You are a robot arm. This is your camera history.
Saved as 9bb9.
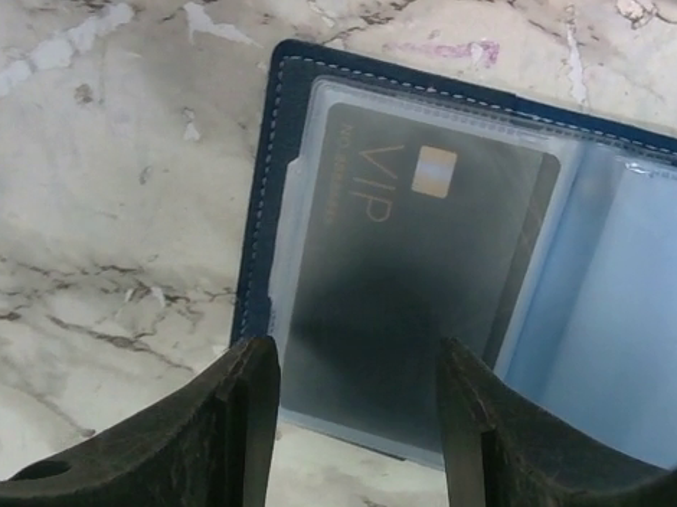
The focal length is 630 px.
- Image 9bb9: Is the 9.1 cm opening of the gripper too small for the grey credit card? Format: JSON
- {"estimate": false}
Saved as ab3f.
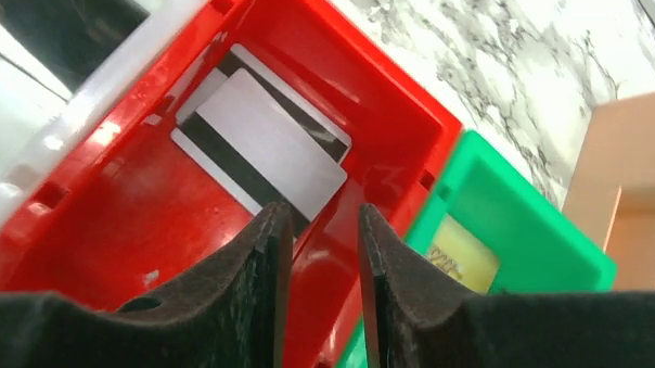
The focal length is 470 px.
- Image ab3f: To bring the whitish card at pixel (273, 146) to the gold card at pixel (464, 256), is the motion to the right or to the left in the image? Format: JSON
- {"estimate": "right"}
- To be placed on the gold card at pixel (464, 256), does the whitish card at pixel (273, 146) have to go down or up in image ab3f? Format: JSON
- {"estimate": "down"}
